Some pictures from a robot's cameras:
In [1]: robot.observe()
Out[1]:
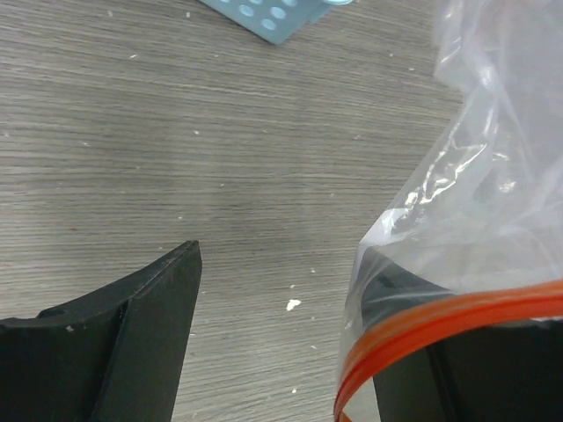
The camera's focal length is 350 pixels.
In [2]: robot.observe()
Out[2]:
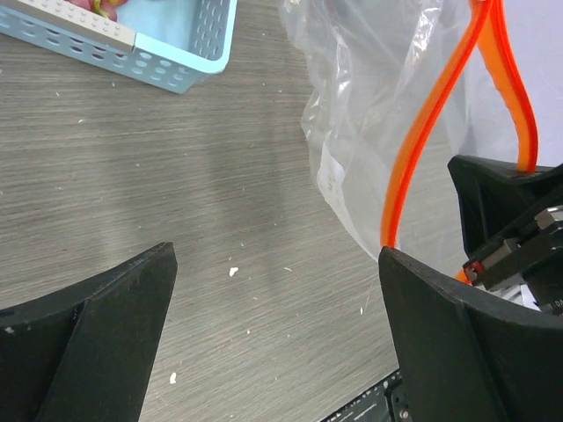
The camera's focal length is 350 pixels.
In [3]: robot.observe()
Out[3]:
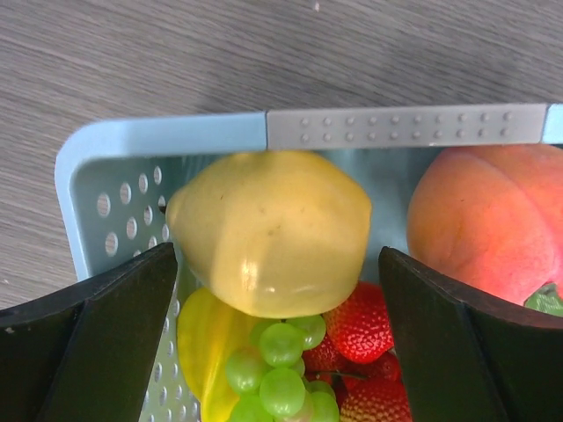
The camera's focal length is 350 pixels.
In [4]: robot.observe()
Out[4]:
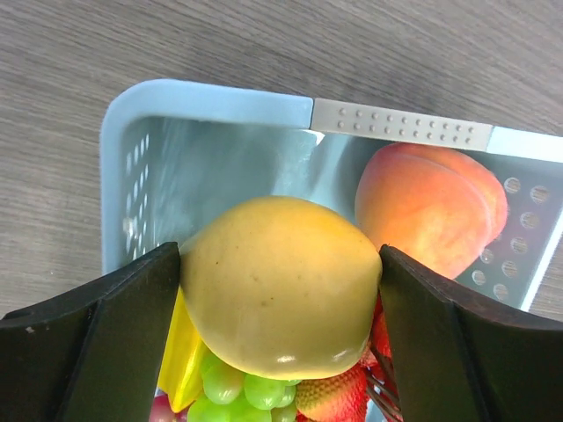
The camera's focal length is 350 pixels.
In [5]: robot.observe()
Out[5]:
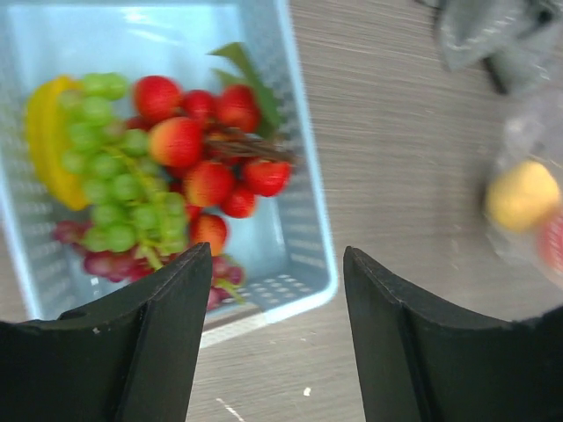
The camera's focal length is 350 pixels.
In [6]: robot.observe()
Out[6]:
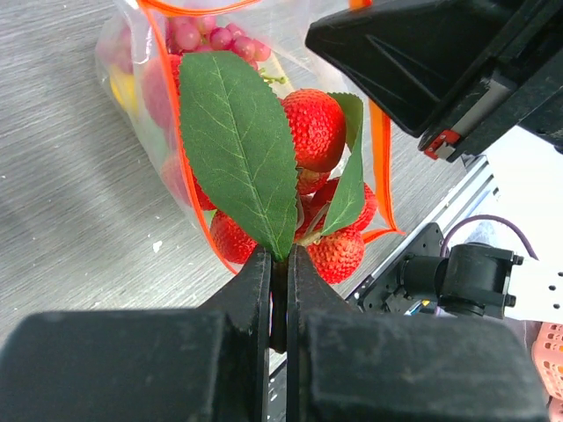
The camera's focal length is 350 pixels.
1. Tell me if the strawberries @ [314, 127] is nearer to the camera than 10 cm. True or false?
False.
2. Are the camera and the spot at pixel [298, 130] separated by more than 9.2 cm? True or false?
True.
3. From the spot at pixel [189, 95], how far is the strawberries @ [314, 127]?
5.7 cm
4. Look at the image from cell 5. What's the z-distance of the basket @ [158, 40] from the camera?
30.8 cm, roughly.
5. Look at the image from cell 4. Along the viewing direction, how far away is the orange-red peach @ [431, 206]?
Maybe 16.3 cm.
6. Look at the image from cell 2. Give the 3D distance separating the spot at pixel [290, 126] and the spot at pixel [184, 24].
About 14.7 cm apart.
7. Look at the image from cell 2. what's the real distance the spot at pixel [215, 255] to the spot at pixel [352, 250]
That's roughly 18.0 cm.
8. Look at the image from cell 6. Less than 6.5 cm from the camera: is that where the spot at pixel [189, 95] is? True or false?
False.
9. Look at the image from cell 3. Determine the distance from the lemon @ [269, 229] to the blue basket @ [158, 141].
Looks like 4.6 cm.
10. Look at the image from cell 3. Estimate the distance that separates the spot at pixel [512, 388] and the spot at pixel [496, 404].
It's about 1.0 cm.
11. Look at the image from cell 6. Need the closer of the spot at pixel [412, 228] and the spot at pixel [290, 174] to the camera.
The spot at pixel [290, 174], it seems.
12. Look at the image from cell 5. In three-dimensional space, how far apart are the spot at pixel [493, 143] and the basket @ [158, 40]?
Best guess: 43.7 cm.
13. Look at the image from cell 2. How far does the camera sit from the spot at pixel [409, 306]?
It's roughly 11.4 cm from the lens.
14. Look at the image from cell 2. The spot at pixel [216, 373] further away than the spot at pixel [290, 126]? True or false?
False.
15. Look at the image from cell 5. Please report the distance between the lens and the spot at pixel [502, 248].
Roughly 47.5 cm.
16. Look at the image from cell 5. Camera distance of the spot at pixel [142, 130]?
24.5 cm.
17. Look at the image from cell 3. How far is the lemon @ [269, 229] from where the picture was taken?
Estimated at 12.0 cm.
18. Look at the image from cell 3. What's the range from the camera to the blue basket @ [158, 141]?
9.7 cm or so.
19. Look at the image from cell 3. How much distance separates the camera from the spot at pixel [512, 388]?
6.5 cm or so.
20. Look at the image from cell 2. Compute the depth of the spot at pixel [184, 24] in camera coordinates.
Approximately 32.8 cm.
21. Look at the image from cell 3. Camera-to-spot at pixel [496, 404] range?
Somewhere near 7.2 cm.
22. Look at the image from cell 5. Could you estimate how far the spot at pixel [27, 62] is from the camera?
I'd say 27.1 cm.
